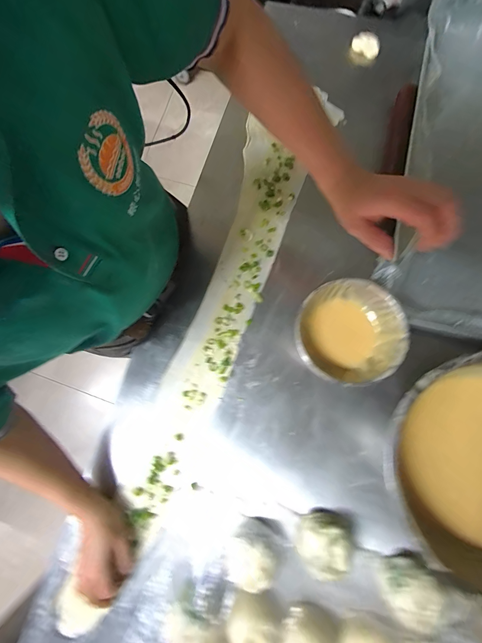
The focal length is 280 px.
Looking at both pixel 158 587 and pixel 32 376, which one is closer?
pixel 158 587

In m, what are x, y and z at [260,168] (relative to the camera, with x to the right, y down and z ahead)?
(0.039, -0.323, 0.585)

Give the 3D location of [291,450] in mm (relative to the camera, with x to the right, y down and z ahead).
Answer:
(86, 225, 503)

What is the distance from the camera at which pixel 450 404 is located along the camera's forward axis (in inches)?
19.16

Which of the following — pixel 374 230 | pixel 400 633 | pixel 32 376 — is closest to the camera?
pixel 374 230

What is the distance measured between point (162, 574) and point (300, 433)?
31.3 centimetres

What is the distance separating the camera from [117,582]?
1.448 feet

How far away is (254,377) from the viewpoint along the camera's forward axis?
1.711ft

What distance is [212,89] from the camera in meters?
1.532

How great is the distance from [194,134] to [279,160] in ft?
4.507

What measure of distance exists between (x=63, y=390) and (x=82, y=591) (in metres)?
1.143

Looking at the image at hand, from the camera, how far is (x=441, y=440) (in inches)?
19.08

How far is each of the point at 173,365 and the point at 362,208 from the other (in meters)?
0.393

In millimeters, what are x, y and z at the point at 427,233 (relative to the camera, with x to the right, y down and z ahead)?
(191, -92, 296)

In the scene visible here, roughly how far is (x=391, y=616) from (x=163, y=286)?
59.0 cm

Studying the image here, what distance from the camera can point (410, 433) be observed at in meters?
0.490

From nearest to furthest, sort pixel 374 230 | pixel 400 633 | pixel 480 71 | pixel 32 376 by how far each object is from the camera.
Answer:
pixel 374 230 → pixel 400 633 → pixel 480 71 → pixel 32 376

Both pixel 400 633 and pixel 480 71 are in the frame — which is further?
pixel 480 71

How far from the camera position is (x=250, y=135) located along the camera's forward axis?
59.9 cm

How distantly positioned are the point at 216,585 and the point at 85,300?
46.4 centimetres

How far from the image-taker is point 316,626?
1.471 feet

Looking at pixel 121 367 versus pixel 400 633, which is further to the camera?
pixel 121 367

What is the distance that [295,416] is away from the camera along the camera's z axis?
1.655 feet
